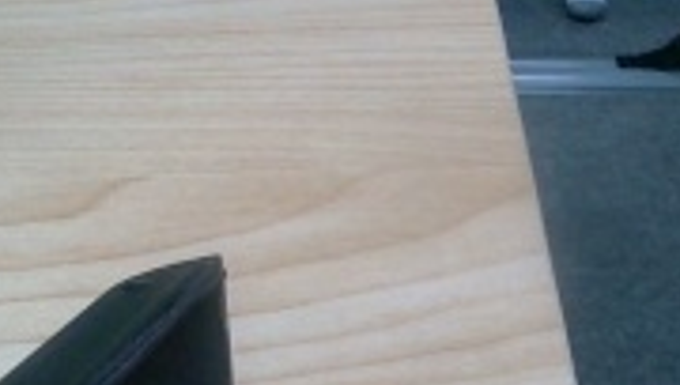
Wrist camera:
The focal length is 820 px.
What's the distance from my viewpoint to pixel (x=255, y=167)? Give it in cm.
19.7 cm
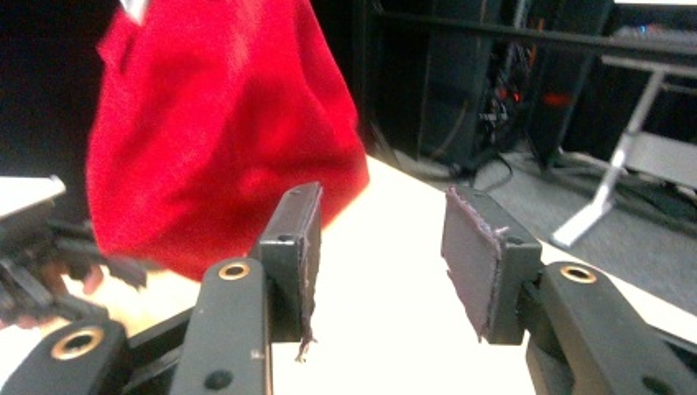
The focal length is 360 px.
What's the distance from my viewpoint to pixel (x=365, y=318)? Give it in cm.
43.7 cm
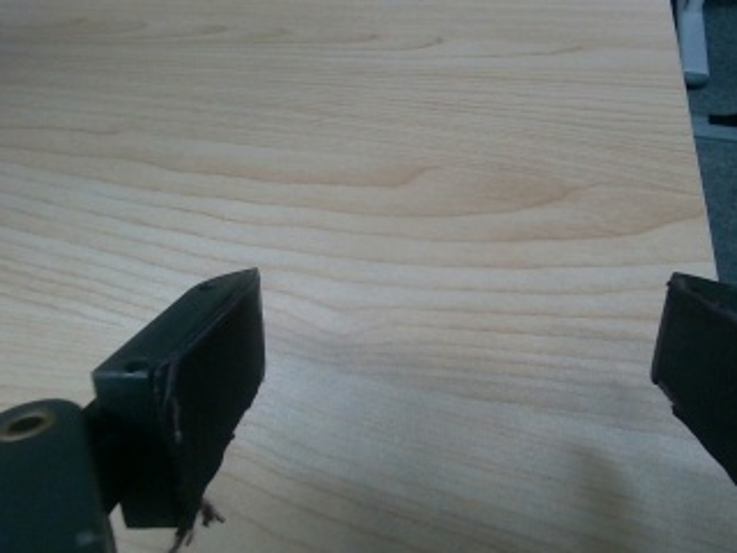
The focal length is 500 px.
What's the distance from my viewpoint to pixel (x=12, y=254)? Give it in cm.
17.7 cm
